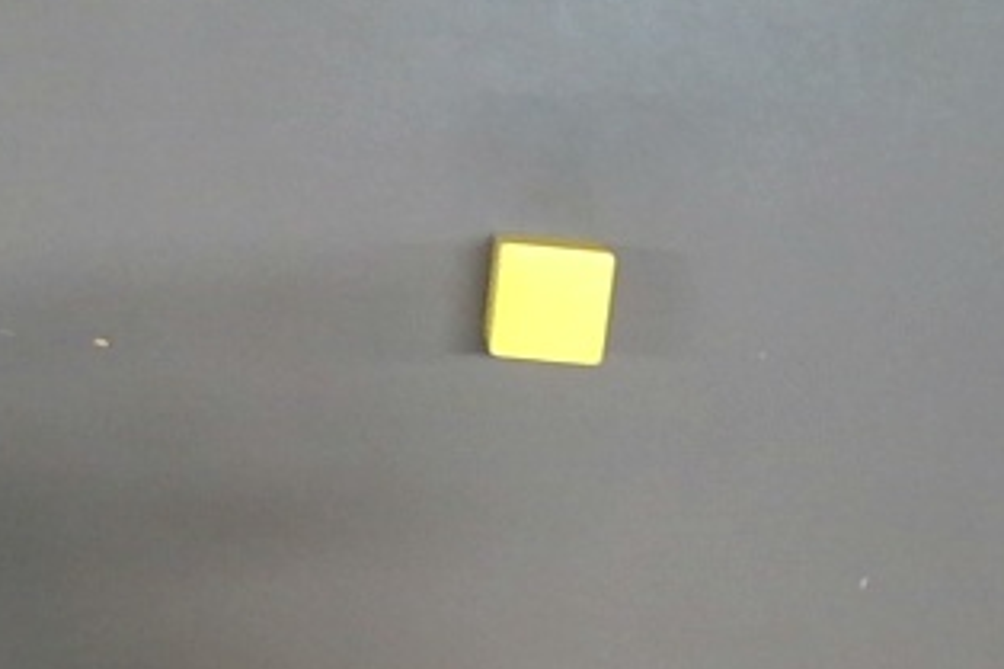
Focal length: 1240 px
Input: Does the width of the yellow block exceed 0.082 metres? Return a boolean.
Output: false
